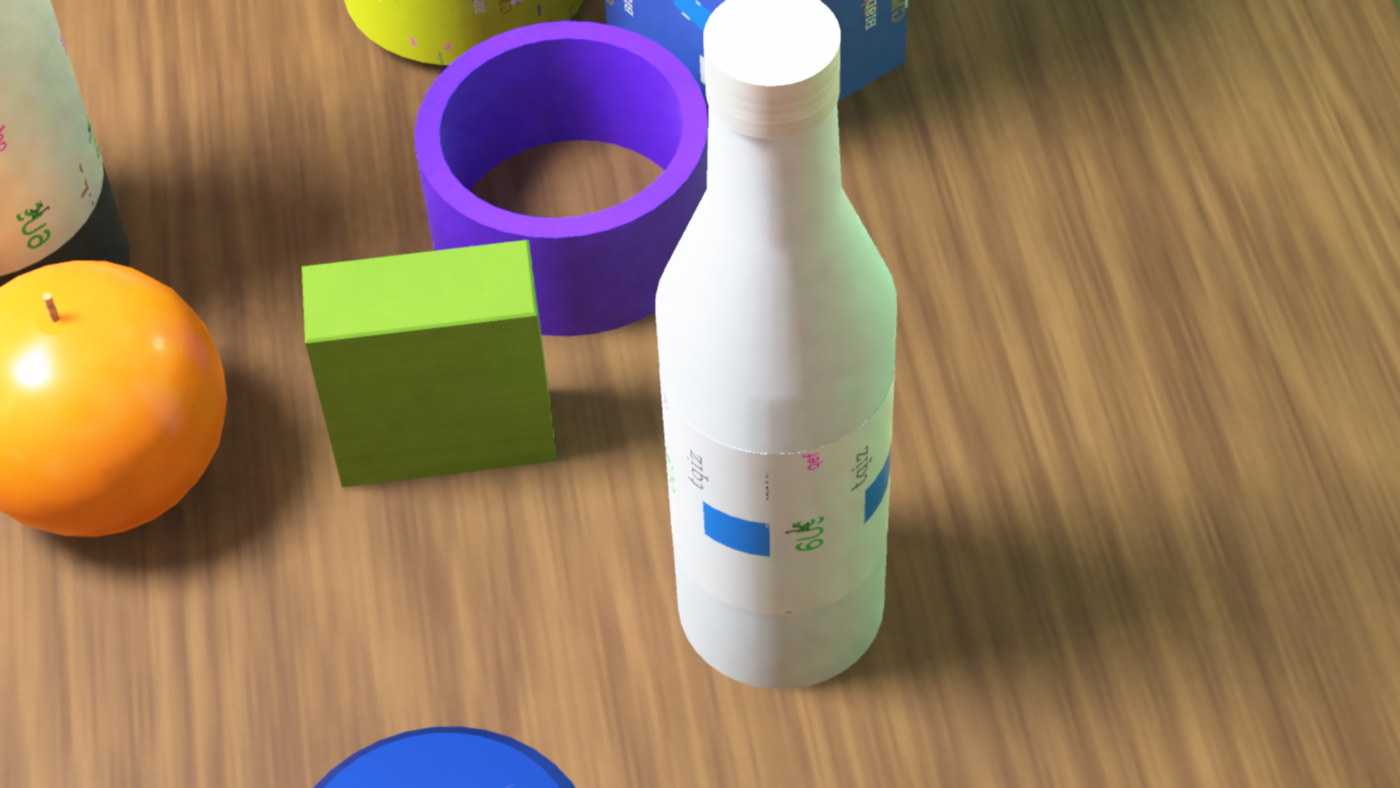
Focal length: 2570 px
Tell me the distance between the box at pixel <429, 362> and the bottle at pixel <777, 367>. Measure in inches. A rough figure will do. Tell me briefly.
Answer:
Roughly 6 inches in a straight line.
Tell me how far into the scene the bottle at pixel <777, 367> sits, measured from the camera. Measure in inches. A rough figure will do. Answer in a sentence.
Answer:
Its depth is about 24 inches.
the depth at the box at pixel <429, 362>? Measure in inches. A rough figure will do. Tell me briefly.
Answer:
Maybe 29 inches.
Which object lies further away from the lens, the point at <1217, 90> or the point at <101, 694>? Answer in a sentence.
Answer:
The point at <1217, 90> is further away.
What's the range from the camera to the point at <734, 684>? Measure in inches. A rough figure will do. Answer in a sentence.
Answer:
I'd estimate 29 inches.
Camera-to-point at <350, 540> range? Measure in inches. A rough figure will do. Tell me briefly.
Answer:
Roughly 30 inches from the viewpoint.
